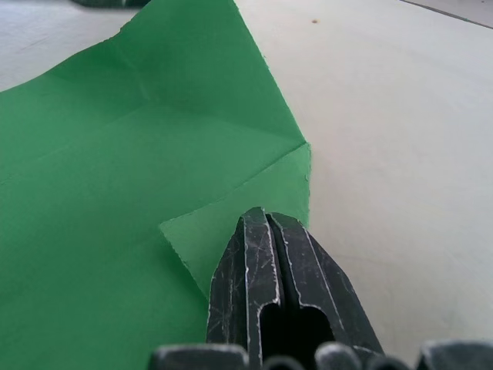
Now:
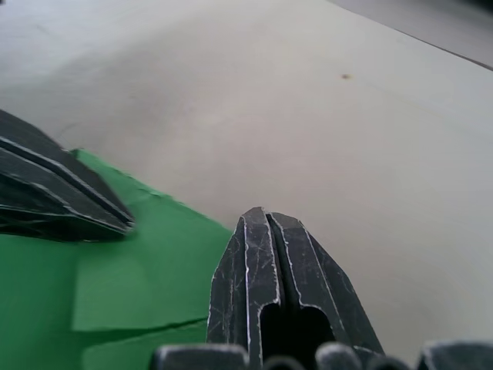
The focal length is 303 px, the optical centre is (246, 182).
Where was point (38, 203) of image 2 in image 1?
moved
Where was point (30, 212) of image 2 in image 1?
moved
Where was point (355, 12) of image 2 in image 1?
out of view
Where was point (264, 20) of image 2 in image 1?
out of view
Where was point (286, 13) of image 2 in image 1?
out of view
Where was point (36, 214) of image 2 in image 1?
moved
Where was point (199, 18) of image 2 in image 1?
out of view
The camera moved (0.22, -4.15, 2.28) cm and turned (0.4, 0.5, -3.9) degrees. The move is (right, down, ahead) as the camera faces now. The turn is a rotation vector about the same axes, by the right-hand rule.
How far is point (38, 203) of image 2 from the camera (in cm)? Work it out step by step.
Same point in image 1: it moved, so can't triangulate
Depth ≈ 8.4 cm
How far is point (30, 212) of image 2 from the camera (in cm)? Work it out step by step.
Same point in image 1: it moved, so can't triangulate
Depth ≈ 8.4 cm
